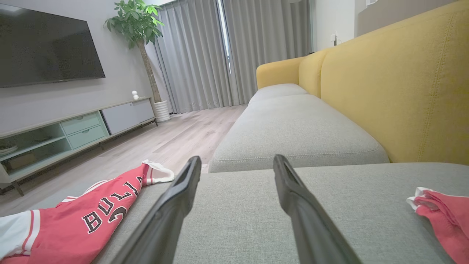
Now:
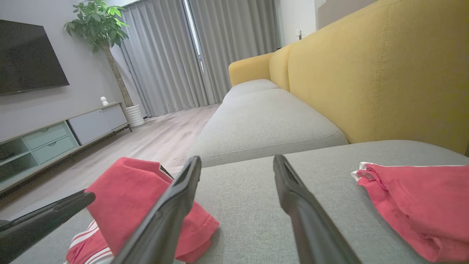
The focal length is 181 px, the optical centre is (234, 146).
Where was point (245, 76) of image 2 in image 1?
[273, 80]
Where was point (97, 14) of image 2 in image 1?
[136, 12]
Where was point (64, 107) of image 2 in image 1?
[99, 98]
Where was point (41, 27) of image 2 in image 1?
[85, 22]
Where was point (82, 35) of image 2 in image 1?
[120, 31]
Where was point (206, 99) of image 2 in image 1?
[231, 100]
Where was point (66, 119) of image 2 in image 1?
[100, 109]
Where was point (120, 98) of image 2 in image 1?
[150, 93]
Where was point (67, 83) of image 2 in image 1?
[103, 76]
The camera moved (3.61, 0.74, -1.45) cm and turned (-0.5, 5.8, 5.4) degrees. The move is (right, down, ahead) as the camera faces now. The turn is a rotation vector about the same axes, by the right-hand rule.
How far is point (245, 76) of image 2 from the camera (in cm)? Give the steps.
Match in image 1: (273, 80)
Lens distortion: small
Corrected for the turn = (273, 80) rotated by (0.5, -5.8, -5.4) degrees = (248, 77)
Shift in x = 248 - 245 = 3 px, too small to triangulate
Depth by eye ≈ 264.0 cm
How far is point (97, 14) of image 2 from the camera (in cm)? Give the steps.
Match in image 1: (136, 12)
Lens distortion: too large to triangulate
Depth by eye ≈ 239.4 cm
